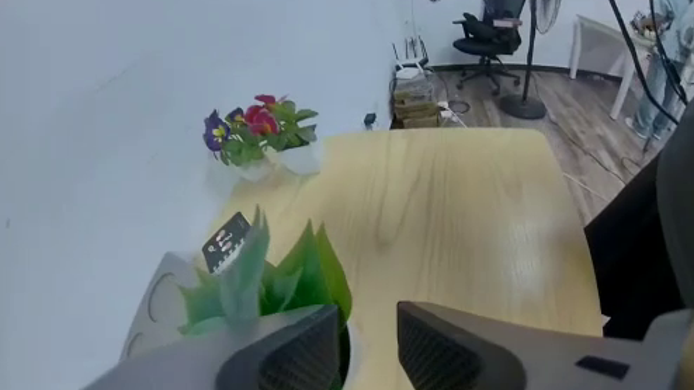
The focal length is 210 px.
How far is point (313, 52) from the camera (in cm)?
65.0
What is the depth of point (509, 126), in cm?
142.2
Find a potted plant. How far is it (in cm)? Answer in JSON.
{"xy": [298, 148], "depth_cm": 33.6}
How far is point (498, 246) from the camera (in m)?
0.23
